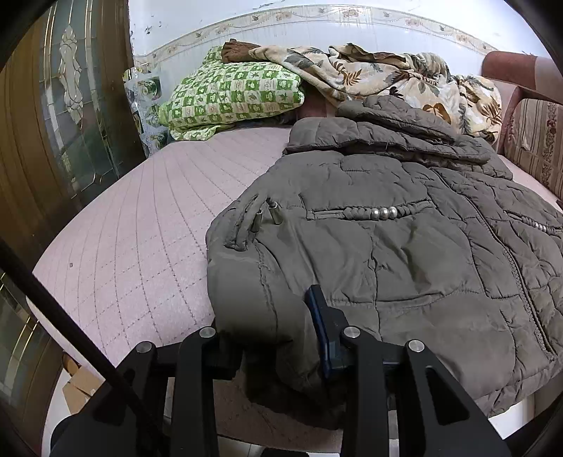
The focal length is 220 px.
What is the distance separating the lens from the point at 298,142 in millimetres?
347

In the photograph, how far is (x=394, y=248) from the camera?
14.5 cm

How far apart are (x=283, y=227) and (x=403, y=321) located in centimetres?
10.8

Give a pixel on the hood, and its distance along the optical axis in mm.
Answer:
[380, 130], 305 mm

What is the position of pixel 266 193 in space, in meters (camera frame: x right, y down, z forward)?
(-0.014, -0.041, 0.212)

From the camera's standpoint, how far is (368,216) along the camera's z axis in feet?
0.581

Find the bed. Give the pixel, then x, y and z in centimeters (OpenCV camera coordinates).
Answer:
[141,229], at (-18.8, -0.8, 25.0)

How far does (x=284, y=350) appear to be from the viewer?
82 millimetres

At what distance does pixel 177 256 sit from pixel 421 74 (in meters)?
0.998

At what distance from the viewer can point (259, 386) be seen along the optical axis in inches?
3.53

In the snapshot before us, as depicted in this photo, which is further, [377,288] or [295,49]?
[295,49]

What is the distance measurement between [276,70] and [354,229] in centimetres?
60.1

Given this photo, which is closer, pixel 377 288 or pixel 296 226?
pixel 377 288

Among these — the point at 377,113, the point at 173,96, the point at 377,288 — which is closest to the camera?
the point at 377,288

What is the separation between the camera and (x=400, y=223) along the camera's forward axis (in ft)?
0.550

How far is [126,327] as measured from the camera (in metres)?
0.135

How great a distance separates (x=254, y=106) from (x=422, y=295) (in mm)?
654

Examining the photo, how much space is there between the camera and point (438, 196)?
192mm

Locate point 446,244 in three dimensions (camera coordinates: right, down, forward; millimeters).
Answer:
(127, 7, 132)
